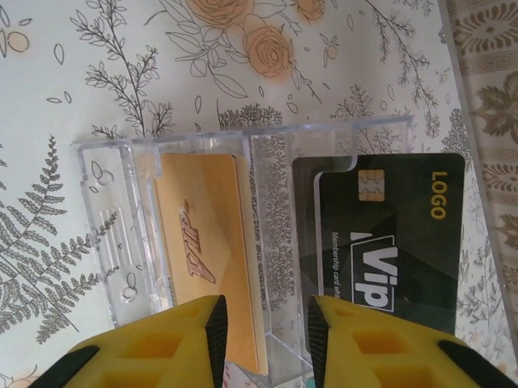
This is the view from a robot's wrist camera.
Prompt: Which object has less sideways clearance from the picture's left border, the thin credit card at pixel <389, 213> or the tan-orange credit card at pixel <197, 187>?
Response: The tan-orange credit card

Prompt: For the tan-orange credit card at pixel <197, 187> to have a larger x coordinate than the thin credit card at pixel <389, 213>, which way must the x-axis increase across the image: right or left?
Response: Left

